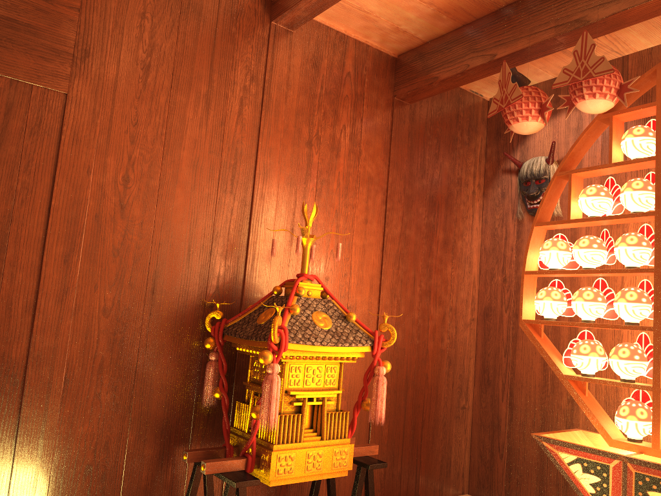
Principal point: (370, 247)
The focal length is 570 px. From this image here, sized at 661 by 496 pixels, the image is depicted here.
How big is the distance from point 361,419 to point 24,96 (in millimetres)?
2085

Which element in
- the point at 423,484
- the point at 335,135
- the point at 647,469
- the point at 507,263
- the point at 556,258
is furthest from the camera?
the point at 507,263

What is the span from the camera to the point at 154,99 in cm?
237

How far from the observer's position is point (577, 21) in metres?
2.35

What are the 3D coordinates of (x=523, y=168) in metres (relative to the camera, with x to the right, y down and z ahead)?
(0.91, -0.47, 3.37)

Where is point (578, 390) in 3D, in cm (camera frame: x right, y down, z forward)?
(86, 59, 235)

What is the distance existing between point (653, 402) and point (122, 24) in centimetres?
252

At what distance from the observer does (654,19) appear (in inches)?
106

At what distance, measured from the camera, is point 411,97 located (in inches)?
126

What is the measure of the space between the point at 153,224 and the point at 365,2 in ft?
4.72

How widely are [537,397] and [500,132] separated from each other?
164cm

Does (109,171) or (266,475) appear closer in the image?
(266,475)

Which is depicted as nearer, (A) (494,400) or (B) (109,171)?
(B) (109,171)

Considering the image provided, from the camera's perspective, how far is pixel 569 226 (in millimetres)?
2537

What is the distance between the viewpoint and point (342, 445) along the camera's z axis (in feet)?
7.48

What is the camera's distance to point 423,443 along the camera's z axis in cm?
324

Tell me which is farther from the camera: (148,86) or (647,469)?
(148,86)

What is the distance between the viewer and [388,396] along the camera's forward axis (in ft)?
10.1

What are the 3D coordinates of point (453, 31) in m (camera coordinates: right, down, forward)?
(0.43, -1.11, 2.92)

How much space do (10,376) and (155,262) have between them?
642mm

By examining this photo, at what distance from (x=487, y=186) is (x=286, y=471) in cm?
225

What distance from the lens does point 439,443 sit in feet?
10.9

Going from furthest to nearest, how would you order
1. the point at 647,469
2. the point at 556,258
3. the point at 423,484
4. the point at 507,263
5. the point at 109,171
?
the point at 507,263
the point at 423,484
the point at 556,258
the point at 109,171
the point at 647,469
